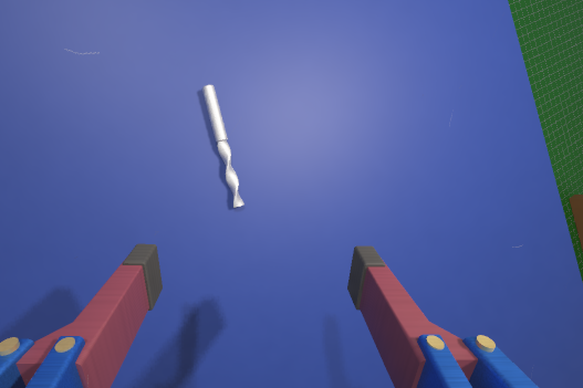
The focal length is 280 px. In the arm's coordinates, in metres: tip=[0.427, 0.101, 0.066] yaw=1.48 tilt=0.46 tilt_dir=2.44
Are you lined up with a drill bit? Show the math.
Drill bit: pixel (221, 140)
Spot straight below the gripper: (225, 237)
Gap right in the picture ≈ -0.005 m
Gap up in the picture ≈ 0.074 m
Picture right, in the arm's axes = (cos(yaw), sin(yaw)) = (cos(1.48), sin(1.48)) = (0.091, 0.996)
Picture up, in the arm's axes = (-sin(yaw), cos(yaw)) = (-0.996, 0.091)
Move = gap right * picture right + gap up * picture up = -0.005 * (0.091, 0.996) + 0.074 * (-0.996, 0.091) = (-0.074, 0.002) m
New position = tip + move = (0.427, 0.101) + (-0.074, 0.002) = (0.353, 0.103) m
Length of the move = sqrt((-0.074)^2 + 0.002^2) = 0.074 m
Lined up (within 0.02 m)? 0.074 >= 0.02, so no
